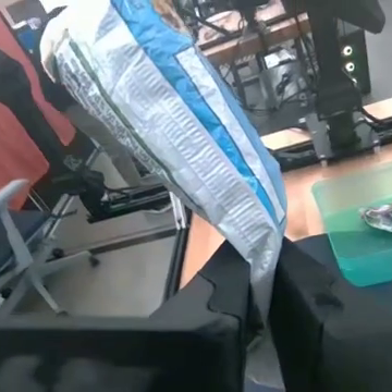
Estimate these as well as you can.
which is deeper the spot at column 64, row 279 or the spot at column 98, row 110
=> In terms of distance to the camera, between the spot at column 64, row 279 and the spot at column 98, row 110 the larger belongs to the spot at column 64, row 279.
How far away does the blue-white bar at column 187, row 121 sit from the point where this was shot, in cm?
=> Along the camera's viewing axis, the blue-white bar at column 187, row 121 is 8.3 centimetres out.
What's the camera's distance to the spot at column 317, row 41, in cm?
=> Measured from the camera, the spot at column 317, row 41 is 60.8 centimetres away.
Let me know the depth of the spot at column 186, row 297. (in cm)
=> The spot at column 186, row 297 is at a depth of 6.7 centimetres.
